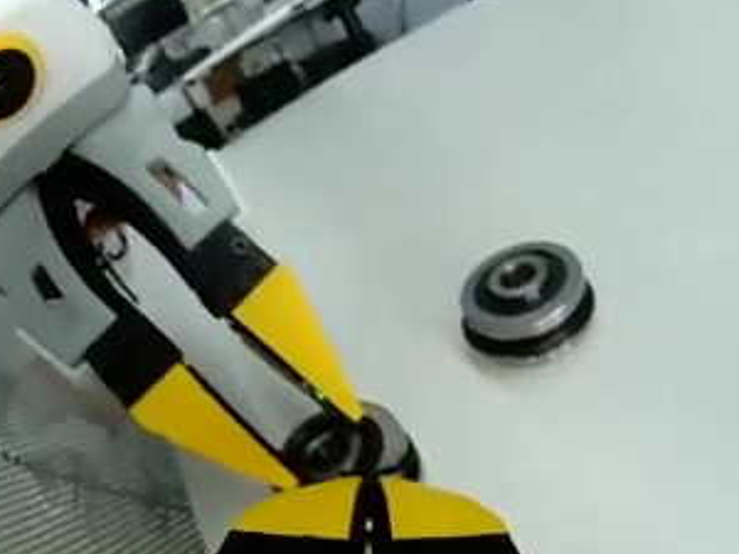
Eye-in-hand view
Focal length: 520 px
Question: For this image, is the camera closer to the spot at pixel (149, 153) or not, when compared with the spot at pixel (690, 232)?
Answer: Yes.

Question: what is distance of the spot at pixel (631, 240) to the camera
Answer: Looks like 7.0 inches.

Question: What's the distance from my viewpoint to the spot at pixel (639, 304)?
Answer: Somewhere near 6.1 inches.

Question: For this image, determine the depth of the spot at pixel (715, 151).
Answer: 7.5 inches, roughly.

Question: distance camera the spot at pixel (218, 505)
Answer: Roughly 6.6 inches.

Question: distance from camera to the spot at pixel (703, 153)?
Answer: About 7.6 inches.

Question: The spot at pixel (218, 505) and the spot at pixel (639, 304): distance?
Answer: I'd say 6.2 inches.

